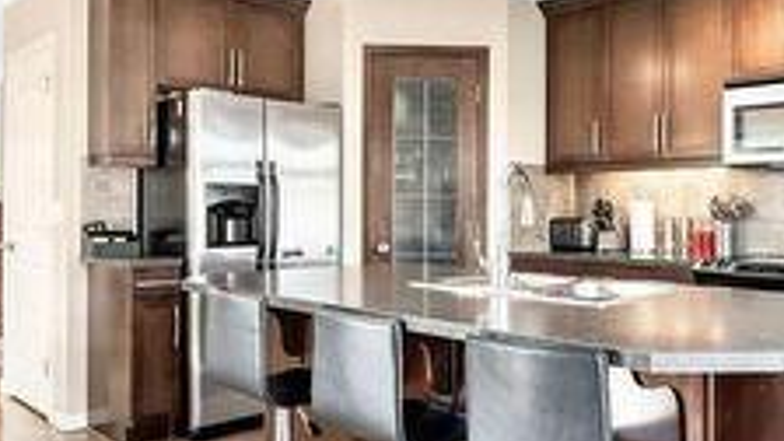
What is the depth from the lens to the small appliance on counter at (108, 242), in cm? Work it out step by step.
Edges: (81, 240), (141, 240)
Actual size across the line of sight ~ 31.4 cm
Size in the image = 141 - 81 = 60 px
Focal length ~ 790 px
Depth = focal length * actual size / size in the image = 790 * 31.4 / 60 = 413.4 cm
